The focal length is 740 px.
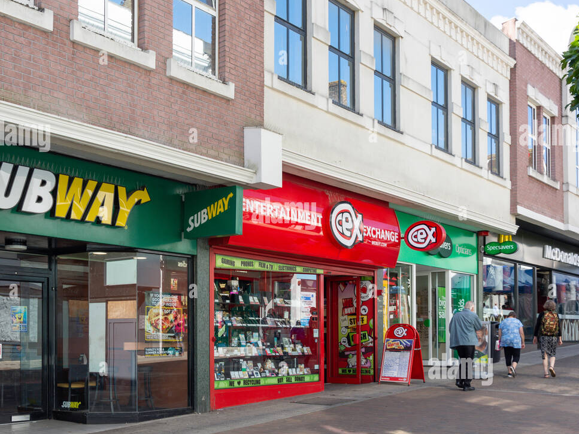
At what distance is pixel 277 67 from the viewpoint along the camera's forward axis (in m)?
12.8

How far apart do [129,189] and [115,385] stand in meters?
2.85

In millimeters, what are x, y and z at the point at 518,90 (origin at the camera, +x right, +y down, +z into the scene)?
(6513, -3610, 21278)

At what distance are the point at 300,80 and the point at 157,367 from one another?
18.7ft

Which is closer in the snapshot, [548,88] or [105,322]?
[105,322]

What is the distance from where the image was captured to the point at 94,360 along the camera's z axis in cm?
1073

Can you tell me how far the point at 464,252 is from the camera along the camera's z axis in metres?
19.4

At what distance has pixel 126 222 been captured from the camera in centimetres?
1067

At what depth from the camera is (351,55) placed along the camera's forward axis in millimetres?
14758

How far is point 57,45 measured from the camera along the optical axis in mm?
8873

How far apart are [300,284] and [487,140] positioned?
840cm

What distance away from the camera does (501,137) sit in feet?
67.6

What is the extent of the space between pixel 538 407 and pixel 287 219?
5.06 meters

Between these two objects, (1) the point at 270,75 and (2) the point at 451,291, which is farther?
(2) the point at 451,291

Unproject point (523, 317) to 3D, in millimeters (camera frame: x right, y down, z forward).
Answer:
(7374, 3170, 23292)

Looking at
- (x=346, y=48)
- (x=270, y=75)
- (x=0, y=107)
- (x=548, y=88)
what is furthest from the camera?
(x=548, y=88)

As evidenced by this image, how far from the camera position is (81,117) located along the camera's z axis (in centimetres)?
900

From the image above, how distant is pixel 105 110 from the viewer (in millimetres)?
9337

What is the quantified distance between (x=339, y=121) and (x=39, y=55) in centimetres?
642

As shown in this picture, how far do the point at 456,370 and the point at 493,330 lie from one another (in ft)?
13.7

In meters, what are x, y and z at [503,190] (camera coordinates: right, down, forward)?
(5.85, -0.72, 20.30)

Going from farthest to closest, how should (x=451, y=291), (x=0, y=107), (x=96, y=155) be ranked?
(x=451, y=291)
(x=96, y=155)
(x=0, y=107)
